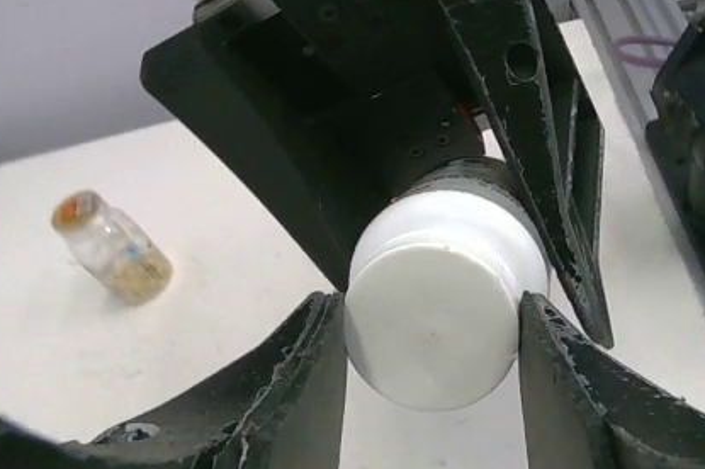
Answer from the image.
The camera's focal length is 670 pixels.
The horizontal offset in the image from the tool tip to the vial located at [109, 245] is 25.1 cm left.
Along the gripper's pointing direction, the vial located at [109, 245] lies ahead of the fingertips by 22.8 cm.
